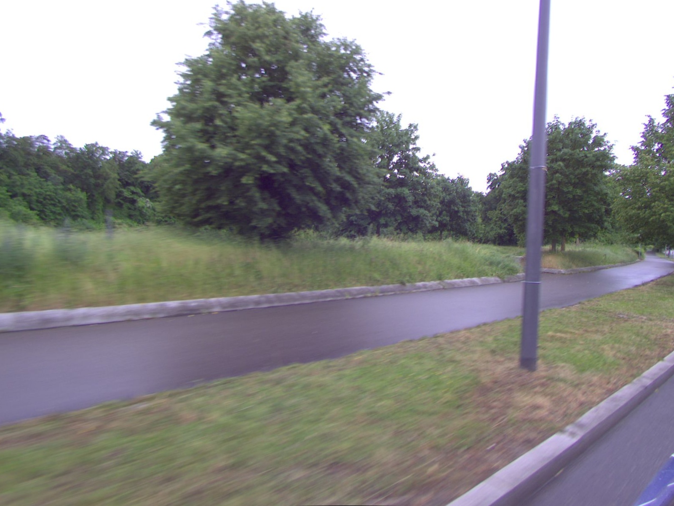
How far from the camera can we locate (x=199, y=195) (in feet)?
35.0

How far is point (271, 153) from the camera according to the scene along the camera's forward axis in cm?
959

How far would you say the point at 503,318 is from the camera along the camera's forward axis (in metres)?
7.74

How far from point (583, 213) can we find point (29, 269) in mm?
27319

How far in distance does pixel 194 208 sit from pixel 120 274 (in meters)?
3.96

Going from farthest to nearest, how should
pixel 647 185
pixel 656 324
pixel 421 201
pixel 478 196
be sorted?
1. pixel 478 196
2. pixel 421 201
3. pixel 647 185
4. pixel 656 324

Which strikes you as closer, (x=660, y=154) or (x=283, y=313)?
(x=283, y=313)

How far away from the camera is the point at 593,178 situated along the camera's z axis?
25000mm

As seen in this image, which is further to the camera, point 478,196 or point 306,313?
point 478,196

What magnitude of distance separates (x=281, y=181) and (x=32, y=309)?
5849mm

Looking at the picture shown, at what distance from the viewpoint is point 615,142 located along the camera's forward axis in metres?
22.6

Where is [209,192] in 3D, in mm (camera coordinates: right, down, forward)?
(-3377, -1542, 11186)

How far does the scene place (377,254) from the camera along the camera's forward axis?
12.3 meters

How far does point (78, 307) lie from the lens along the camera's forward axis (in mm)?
6667

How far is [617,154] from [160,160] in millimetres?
26200

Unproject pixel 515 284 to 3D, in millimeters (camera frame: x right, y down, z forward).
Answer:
(6113, 1028, 14129)

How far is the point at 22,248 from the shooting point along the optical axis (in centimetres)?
710

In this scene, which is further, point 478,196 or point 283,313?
point 478,196

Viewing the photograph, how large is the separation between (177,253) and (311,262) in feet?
10.2

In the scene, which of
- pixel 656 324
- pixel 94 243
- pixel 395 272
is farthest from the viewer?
pixel 395 272

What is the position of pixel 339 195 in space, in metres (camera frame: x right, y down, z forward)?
(0.07, -1.58, 11.99)

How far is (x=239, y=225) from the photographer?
10.7 m

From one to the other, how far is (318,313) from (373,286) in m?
3.28
